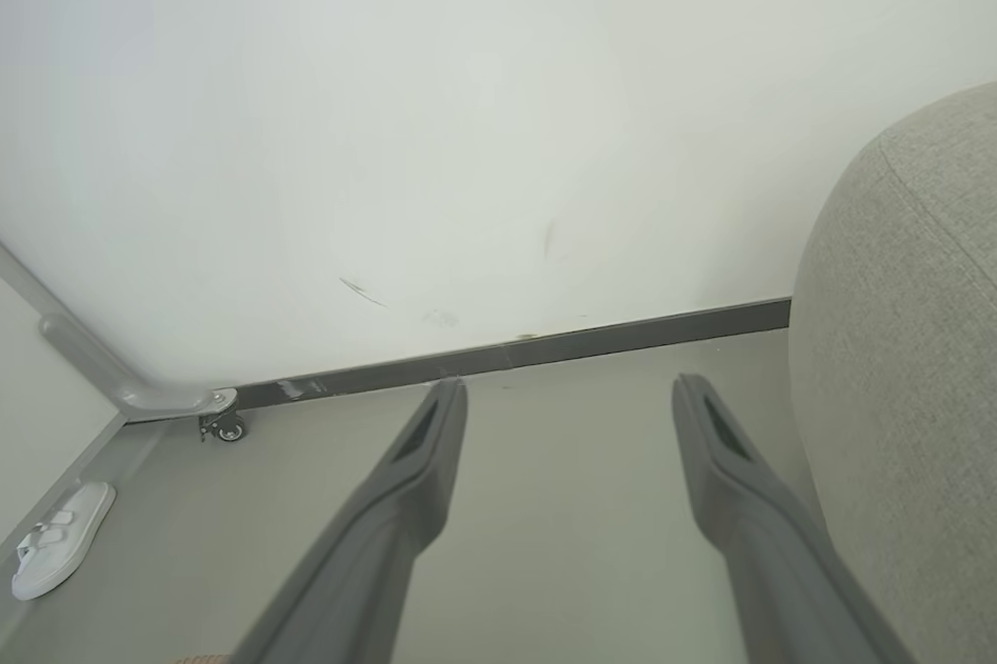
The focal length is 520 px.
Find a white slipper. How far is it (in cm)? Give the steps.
Location: (52, 548)
Edge pixels: (42, 522), (82, 559)
Size in pixels = sqrt((82 - 42)**2 + (559 - 522)**2) = 54 px
True size ~ 7.5 cm
Depth = focal length * true size / size in pixels = 520 * 7.5 / 54 = 72.2 cm
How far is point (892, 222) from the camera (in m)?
0.245
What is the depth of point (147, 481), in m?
0.788
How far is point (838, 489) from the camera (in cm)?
29.1
